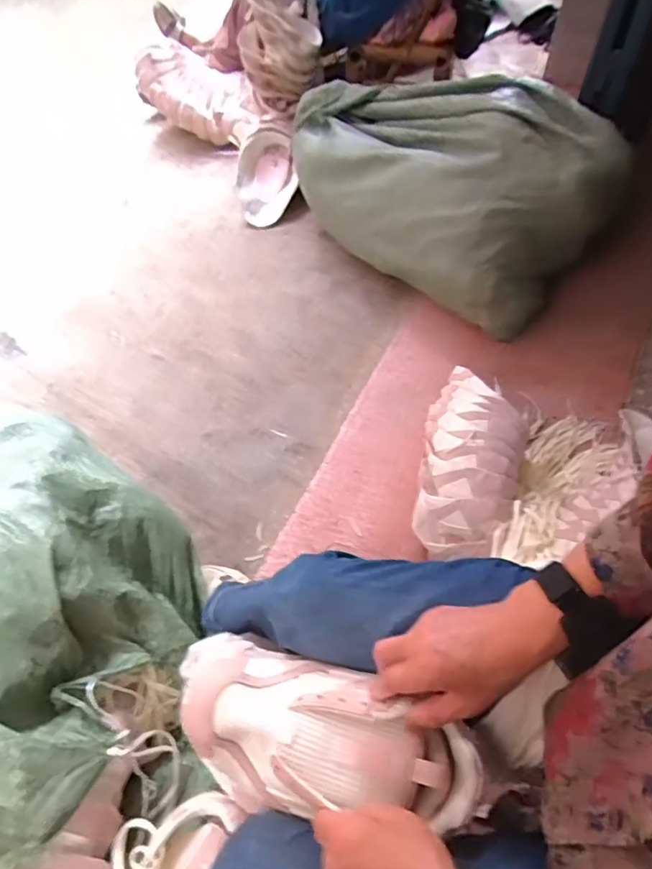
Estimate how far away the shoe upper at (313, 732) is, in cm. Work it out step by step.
Endpoints: (181, 717), (476, 747)
Actual span ≈ 23.5 cm
Span in pixels = √((476 - 181)² + (747 - 717)²) = 297 px
Focal length ≈ 540 px
Distance from the camera = focal length × actual span / span in pixels = 540 × 23.5 / 297 = 42.7 cm
